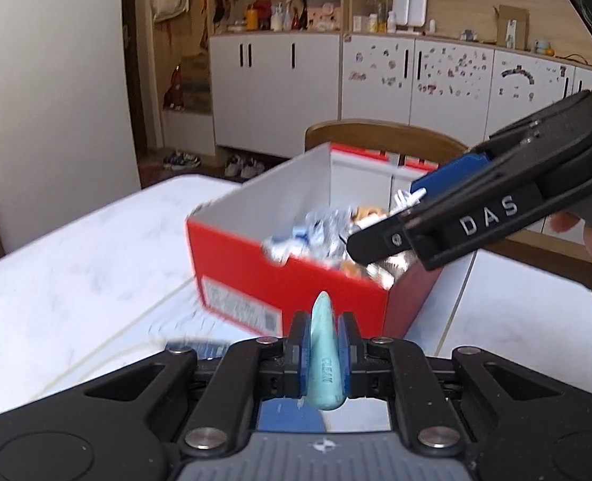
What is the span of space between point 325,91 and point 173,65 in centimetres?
145.2

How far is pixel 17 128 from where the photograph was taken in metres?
0.953

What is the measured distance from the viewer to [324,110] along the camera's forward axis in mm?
2225

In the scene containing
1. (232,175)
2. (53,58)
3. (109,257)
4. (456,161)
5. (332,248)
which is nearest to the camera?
(456,161)

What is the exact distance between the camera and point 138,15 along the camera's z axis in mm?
2620

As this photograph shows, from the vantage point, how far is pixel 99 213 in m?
0.632

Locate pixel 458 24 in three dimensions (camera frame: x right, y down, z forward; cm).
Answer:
(89.7, -121.0, 184.8)

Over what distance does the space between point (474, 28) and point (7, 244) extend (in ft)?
7.776

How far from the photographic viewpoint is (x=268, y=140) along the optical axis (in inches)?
100.52

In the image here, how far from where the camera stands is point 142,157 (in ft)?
10.129

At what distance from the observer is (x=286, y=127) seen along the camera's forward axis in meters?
2.424

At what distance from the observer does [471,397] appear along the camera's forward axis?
77mm

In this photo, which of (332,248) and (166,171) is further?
(166,171)

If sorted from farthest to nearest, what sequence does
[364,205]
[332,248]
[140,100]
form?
1. [140,100]
2. [364,205]
3. [332,248]

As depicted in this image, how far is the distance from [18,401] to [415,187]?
0.405 metres

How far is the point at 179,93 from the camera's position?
284.6cm

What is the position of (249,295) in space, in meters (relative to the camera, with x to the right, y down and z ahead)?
(-0.044, 0.051, 0.367)

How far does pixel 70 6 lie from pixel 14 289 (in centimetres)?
100.5

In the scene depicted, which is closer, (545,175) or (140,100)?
(545,175)

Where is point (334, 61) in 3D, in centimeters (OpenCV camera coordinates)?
(20.3, -99.5, 205.4)

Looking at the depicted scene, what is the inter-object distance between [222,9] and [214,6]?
76 millimetres

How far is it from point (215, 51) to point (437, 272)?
8.278 feet

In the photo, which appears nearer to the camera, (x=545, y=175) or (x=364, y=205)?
(x=545, y=175)
